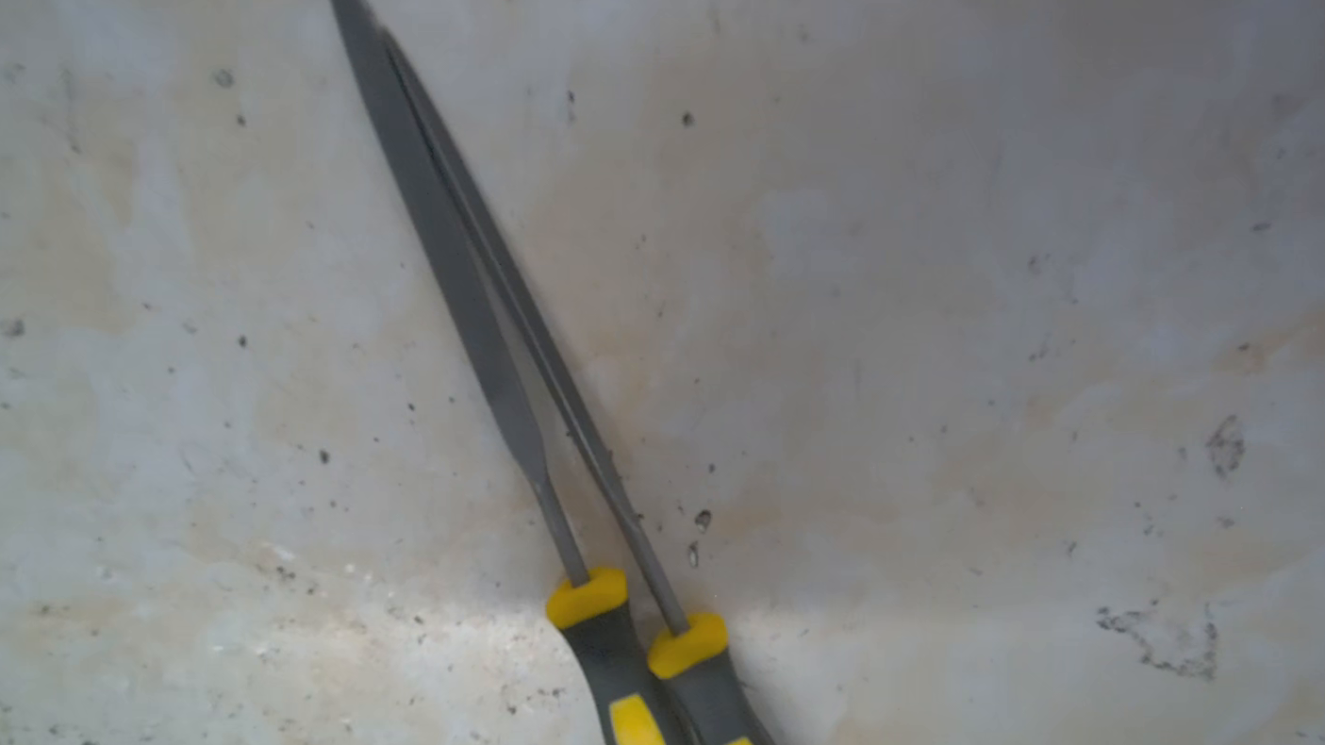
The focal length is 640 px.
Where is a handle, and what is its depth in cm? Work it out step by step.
Pixel: (646, 739)
Endpoints: (601, 729), (669, 703)
Apparent size = sqrt((669 - 601)**2 + (729 - 703)**2) = 73 px
True size ~ 1.4 cm
Distance = focal length * true size / apparent size = 640 * 1.4 / 73 = 12.3 cm
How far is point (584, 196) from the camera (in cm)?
11.4
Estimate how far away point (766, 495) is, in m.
0.127
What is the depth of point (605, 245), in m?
0.116
